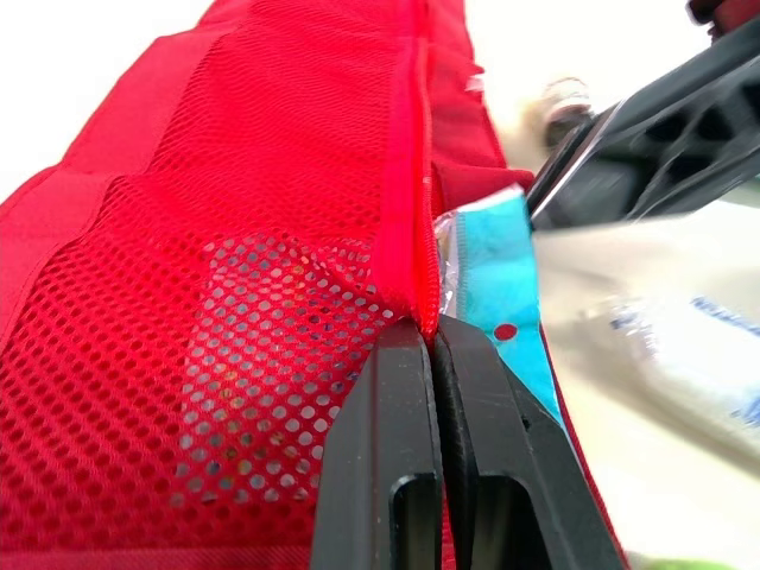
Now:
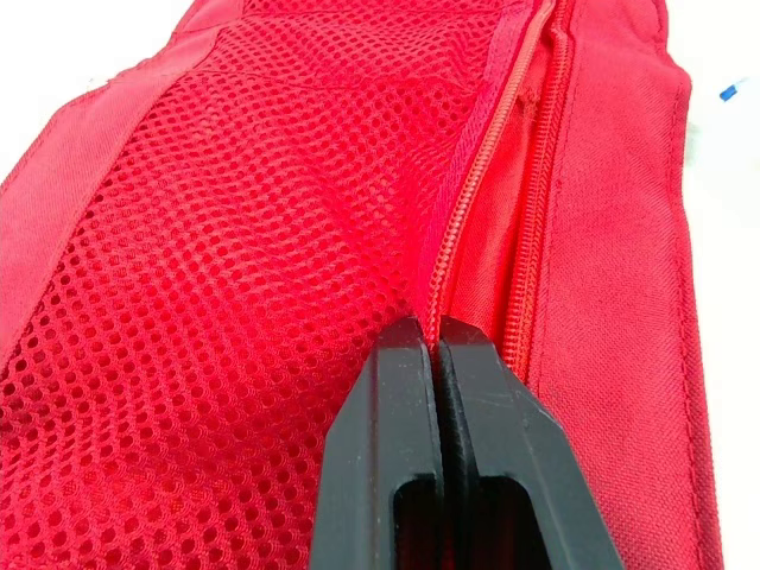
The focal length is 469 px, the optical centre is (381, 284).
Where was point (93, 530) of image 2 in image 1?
out of view
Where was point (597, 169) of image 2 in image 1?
hidden
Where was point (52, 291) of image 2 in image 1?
out of view
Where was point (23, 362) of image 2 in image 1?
out of view
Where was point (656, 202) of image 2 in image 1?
hidden
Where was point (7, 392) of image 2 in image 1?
out of view
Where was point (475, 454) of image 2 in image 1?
on the gripper
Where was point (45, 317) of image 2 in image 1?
out of view
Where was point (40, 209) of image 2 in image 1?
out of view
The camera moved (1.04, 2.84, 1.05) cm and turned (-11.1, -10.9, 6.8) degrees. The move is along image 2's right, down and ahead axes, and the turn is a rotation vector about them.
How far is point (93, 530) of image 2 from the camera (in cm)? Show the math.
Same point in image 1: out of view, so can't triangulate
Depth by eye ~ 8.5 cm
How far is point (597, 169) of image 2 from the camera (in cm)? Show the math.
Same point in image 1: hidden, so can't triangulate
Depth by eye ~ 11.6 cm
